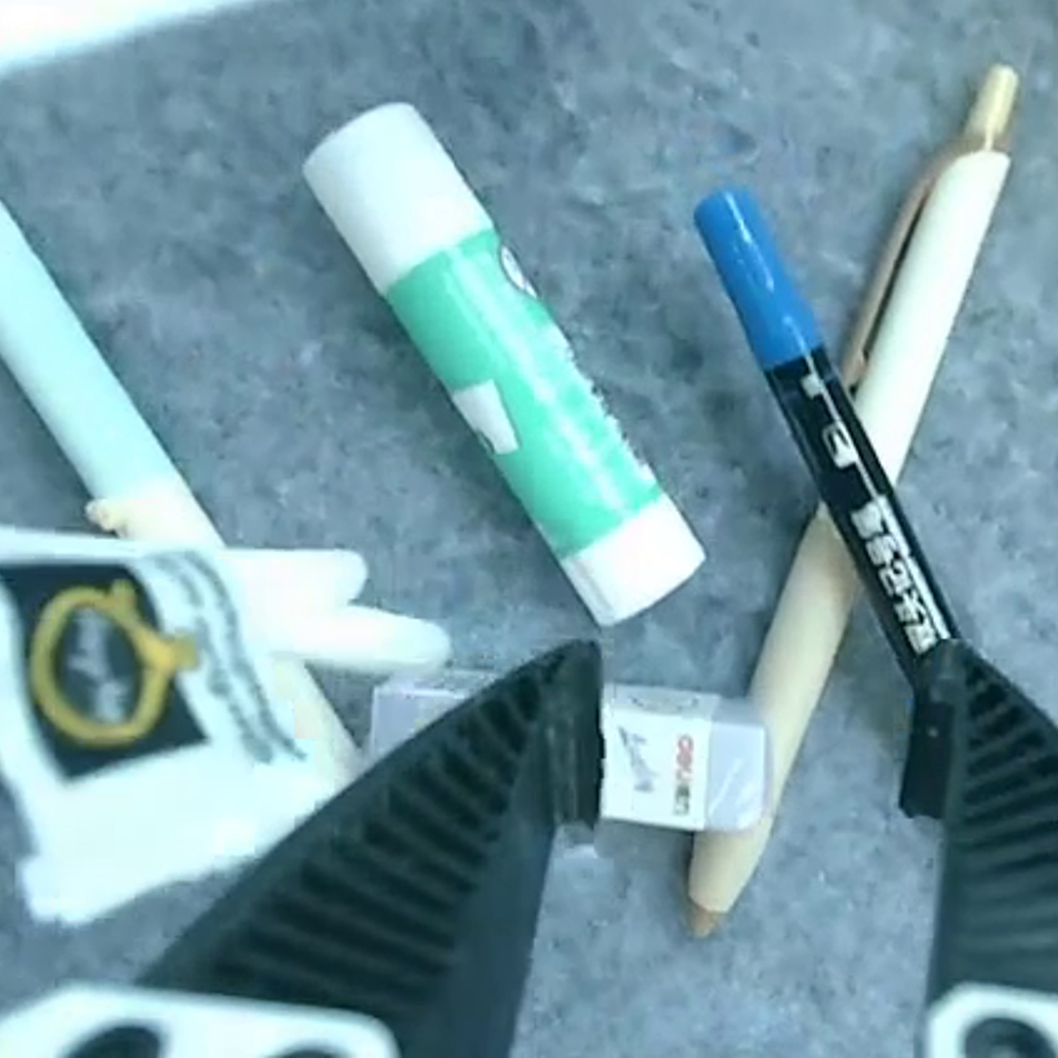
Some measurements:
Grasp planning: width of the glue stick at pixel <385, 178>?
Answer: 19 millimetres
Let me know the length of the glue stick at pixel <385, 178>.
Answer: 83 millimetres
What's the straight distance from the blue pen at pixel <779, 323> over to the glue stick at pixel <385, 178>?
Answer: 61 millimetres
